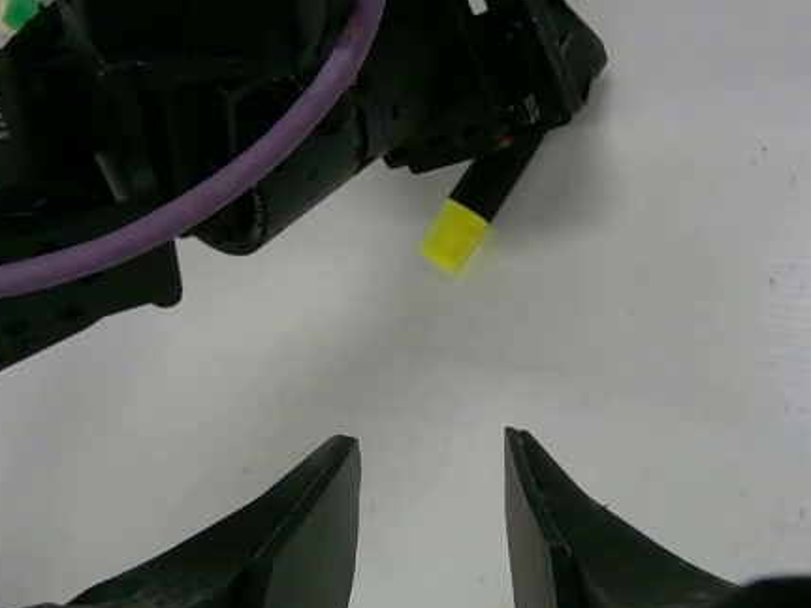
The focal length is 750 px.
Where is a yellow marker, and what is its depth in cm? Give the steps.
Location: (460, 228)
Opposite edges: (438, 265), (470, 210)
Size in pixels = sqrt((470 - 438)^2 + (265 - 210)^2) = 64 px
Physical size: about 3.1 cm
Distance from the camera = focal length * physical size / size in pixels = 750 * 3.1 / 64 = 36.3 cm
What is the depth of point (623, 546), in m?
0.087
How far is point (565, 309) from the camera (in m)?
0.346
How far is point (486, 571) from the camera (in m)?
0.339
